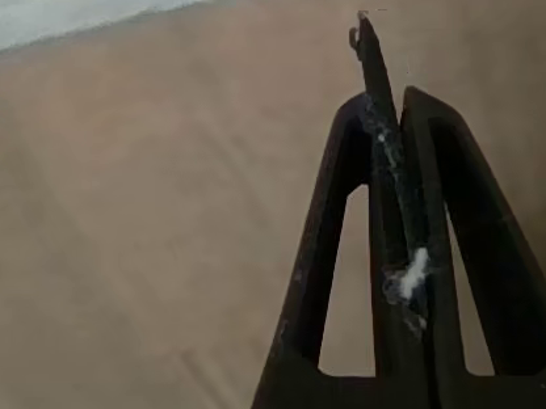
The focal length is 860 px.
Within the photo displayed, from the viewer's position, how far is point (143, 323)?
0.65 m

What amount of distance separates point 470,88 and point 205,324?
0.893 ft

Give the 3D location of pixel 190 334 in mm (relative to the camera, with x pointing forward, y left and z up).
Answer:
(654, 61, -98)

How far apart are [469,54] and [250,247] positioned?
8.03 inches

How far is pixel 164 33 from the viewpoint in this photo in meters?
0.48

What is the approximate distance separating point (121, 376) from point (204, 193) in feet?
0.67

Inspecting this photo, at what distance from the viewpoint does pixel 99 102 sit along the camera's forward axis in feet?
1.70

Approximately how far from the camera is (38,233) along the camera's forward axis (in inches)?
23.23

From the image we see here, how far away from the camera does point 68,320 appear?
64.5 centimetres

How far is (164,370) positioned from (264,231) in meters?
0.17

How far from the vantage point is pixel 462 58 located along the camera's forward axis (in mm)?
493

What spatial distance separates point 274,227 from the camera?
0.58 metres

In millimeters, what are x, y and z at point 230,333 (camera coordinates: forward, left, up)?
(654, 32, -98)

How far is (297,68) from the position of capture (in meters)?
0.50

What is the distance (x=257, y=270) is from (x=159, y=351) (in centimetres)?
11.6

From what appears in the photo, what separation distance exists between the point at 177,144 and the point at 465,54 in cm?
18.5

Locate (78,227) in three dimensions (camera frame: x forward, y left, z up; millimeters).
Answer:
(586, 131, -15)

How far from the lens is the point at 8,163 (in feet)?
1.80
